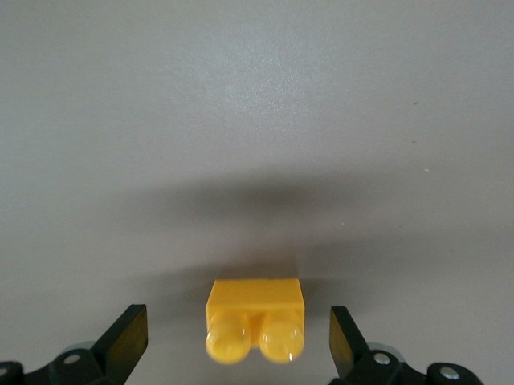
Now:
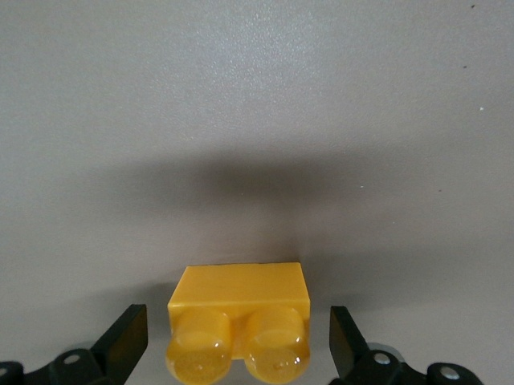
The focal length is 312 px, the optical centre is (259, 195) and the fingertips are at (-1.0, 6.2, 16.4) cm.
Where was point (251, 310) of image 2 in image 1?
[263, 312]
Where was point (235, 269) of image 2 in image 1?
[251, 283]
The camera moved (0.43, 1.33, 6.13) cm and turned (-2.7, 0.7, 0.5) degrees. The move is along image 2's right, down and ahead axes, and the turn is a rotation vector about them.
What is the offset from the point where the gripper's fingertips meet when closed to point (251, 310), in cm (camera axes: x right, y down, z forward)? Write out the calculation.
Same point in image 1: (263, 312)
Lens distortion: small
With the camera's turn undone = (263, 312) rotated by (2.7, -0.7, -0.5) degrees = (260, 295)
Disparity in y = 295 - 310 = -15 px
Pixels from centre = 295 - 195 = 100 px
Depth = (focal length * move down - pixels from centre * move ahead) / disparity = (312 * 1.33 - 100 * 6.13) / (-15) = (414.96 - 613) / (-15) = -198.04 / (-15) = 13.2 cm
Right of the camera = (x - centre x) * depth / focal length = (251 - 259) * 13.2 / 312 = -0.3 cm
Down from the camera = (y - centre y) * depth / focal length = (310 - 195) * 13.2 / 312 = 4.9 cm
Offset = (right, down, depth) - fingertips = (-0.3, 4.9, 13.2) - (-1.0, 6.2, 16.4) = (0.7, -1.3, -3.2) cm
If I closed now, would that point be between the fingertips? maybe
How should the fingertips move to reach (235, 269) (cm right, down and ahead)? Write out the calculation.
Same point in image 1: (251, 283)
Lens distortion: small
With the camera's turn undone = (251, 283) rotated by (2.7, -0.7, -0.5) degrees = (248, 267)
Disparity in x = 248 - 235 = 13 px
Pixels from centre = 248 - 259 = -11 px
Depth = (focal length * move right - pixels from centre * move ahead) / disparity = (312 * 0.43 - (-11) * 6.13) / 13 = (134.16 - (-67.43)) / 13 = 201.59 / 13 = 15.5 cm
Right of the camera = (x - centre x) * depth / focal length = (235 - 259) * 15.5 / 312 = -1.2 cm
Down from the camera = (y - centre y) * depth / focal length = (269 - 195) * 15.5 / 312 = 3.7 cm
Offset = (right, down, depth) - fingertips = (-1.2, 3.7, 15.5) - (-1.0, 6.2, 16.4) = (-0.2, -2.5, -0.9) cm
If I closed now, would that point be between the fingertips? no
